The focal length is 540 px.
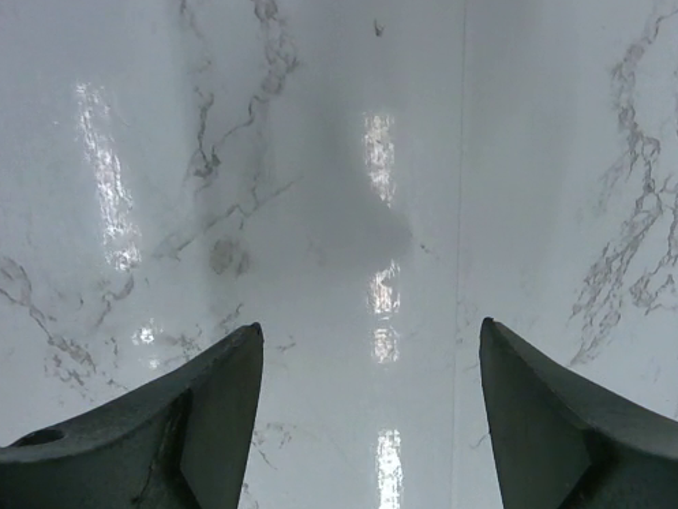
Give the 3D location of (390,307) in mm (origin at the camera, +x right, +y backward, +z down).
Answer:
(19, -191, 19)

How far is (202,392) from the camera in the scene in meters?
0.100

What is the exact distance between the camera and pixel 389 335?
195 mm

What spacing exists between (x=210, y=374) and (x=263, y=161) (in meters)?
0.081

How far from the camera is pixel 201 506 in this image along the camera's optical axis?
0.321 feet

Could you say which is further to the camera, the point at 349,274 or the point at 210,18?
the point at 349,274

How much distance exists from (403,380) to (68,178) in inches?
5.16

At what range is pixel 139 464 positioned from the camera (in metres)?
0.074

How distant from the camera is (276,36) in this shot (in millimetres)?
157

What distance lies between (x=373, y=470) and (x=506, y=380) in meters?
0.115

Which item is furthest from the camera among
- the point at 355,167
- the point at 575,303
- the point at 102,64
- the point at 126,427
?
the point at 575,303

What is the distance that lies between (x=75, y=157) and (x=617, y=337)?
20.8 centimetres

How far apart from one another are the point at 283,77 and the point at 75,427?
0.114m

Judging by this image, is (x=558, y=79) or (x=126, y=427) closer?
(x=126, y=427)

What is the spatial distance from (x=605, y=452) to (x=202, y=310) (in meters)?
0.139

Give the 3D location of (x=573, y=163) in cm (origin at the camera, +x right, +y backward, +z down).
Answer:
(8.3, -18.5, -3.2)

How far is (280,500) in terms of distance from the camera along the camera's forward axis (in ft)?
0.690

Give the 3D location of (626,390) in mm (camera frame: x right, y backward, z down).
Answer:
(126, -223, 60)

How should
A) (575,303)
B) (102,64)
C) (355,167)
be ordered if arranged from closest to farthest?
(102,64) < (355,167) < (575,303)

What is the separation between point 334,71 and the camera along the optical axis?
16.3 cm

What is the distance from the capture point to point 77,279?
0.170 m

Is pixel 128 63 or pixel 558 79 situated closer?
pixel 128 63

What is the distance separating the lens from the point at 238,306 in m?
0.182
